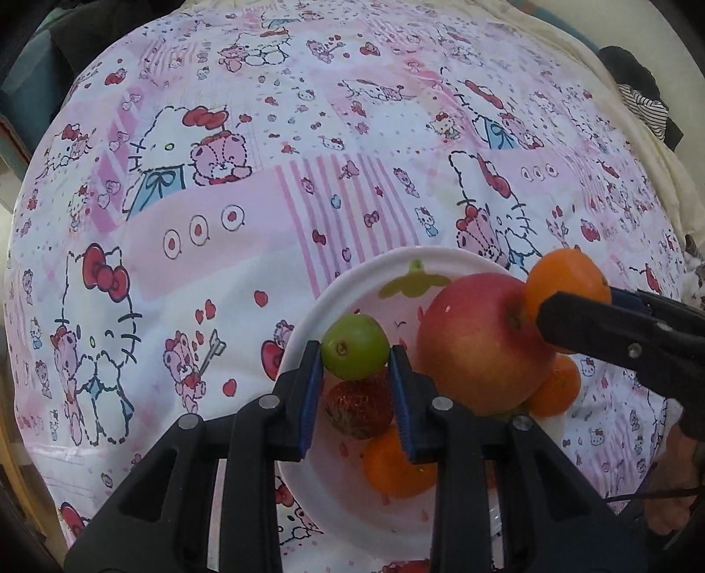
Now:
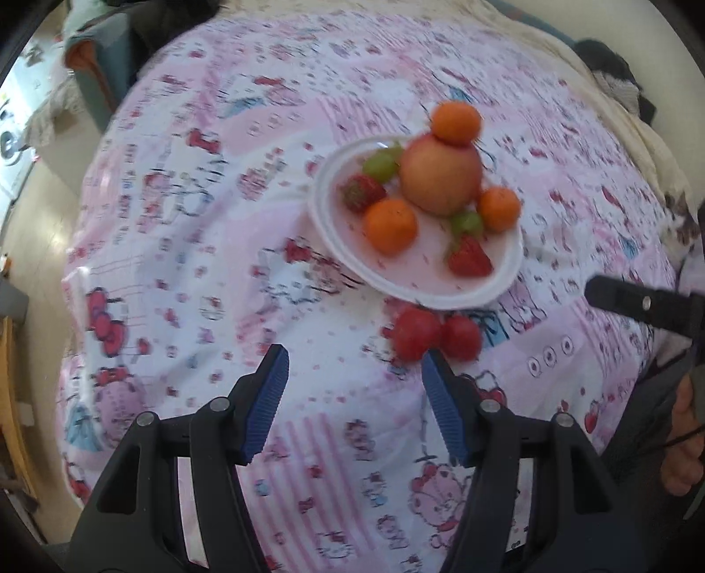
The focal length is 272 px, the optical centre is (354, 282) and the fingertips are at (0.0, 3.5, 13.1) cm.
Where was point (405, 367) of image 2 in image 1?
out of view
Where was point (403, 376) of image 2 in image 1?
out of view
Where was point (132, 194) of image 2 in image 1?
[45, 359]
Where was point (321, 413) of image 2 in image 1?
out of view
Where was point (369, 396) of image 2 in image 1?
out of view
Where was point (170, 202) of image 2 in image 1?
[86, 405]
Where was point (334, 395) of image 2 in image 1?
out of view
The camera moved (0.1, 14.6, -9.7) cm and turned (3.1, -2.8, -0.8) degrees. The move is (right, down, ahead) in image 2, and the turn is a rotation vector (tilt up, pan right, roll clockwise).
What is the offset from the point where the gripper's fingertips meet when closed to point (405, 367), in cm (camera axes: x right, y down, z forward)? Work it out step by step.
In image 1: out of view, so can't triangulate
Estimated depth ≈ 16.4 cm
Right of the camera ≈ 3.2 cm
Down from the camera ≈ 5.3 cm
Offset = (right, down, depth) − fingertips = (3.2, 5.3, 16.4) − (0.0, 3.5, 13.1) = (3.2, 1.8, 3.3) cm
Would closing now pinch that exact spot? no
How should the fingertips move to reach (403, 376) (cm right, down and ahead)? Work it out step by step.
In image 1: out of view, so can't triangulate
Estimated depth ≈ 16.2 cm
Right of the camera ≈ 3.1 cm
Down from the camera ≈ 5.9 cm
Offset = (right, down, depth) − fingertips = (3.1, 5.9, 16.2) − (0.0, 3.5, 13.1) = (3.1, 2.4, 3.1) cm
Would closing now pinch that exact spot? no
